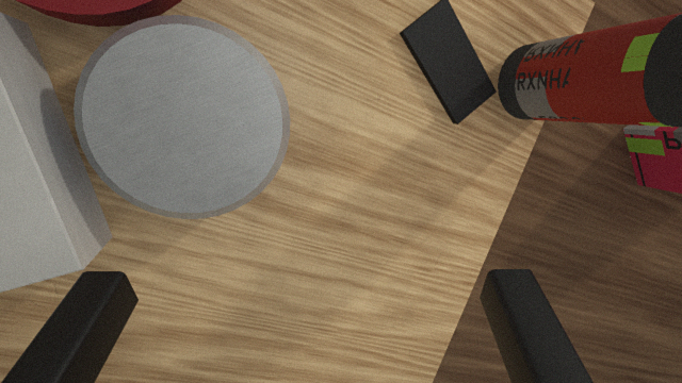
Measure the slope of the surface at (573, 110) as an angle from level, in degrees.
90 degrees.
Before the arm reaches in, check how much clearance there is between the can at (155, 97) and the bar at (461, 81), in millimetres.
75 millimeters.
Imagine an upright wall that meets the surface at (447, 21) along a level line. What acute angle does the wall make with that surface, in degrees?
90 degrees.
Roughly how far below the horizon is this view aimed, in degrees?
70 degrees.
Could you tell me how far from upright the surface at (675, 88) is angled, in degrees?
0 degrees.
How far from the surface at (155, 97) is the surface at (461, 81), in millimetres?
162 millimeters.
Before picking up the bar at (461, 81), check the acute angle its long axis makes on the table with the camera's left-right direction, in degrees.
53 degrees.
